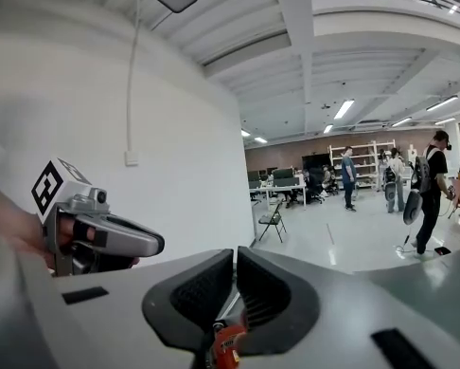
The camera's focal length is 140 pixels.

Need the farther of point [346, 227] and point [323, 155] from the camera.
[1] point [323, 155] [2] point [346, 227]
1
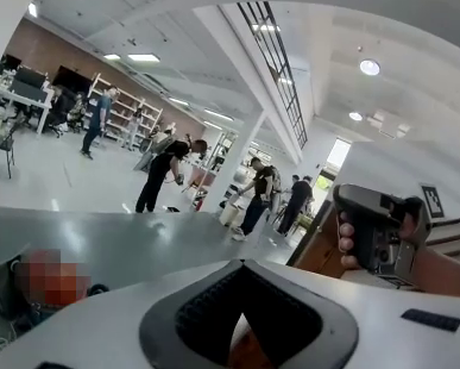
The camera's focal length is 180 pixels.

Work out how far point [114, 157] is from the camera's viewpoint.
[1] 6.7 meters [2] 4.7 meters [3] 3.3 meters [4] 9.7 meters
2
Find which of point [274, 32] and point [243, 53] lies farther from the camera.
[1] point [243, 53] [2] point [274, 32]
2
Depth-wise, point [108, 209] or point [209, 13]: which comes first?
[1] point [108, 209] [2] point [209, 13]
2
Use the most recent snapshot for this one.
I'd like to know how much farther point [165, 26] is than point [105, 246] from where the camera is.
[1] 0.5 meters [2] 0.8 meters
2
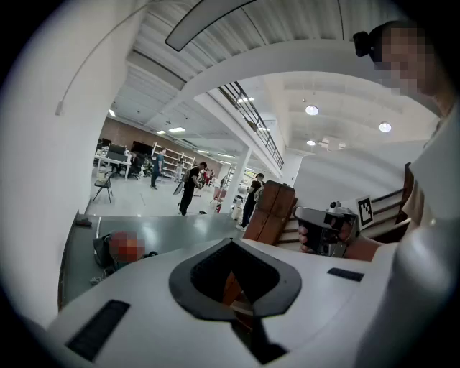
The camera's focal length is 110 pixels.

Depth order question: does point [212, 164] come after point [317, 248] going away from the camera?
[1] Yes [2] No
1
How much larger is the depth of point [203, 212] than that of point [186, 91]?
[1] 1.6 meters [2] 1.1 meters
1
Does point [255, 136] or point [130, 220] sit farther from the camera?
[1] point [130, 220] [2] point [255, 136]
2
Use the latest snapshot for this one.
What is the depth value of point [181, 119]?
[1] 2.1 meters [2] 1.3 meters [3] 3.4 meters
3
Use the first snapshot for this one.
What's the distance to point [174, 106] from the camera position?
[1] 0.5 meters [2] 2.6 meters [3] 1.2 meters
3
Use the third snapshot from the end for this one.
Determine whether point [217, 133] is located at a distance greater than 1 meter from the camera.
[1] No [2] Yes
2
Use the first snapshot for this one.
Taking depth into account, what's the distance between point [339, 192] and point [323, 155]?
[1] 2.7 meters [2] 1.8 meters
2
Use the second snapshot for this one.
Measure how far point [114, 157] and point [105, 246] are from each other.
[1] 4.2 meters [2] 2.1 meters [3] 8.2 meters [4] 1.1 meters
1
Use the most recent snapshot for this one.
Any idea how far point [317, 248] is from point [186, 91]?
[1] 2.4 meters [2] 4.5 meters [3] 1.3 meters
1
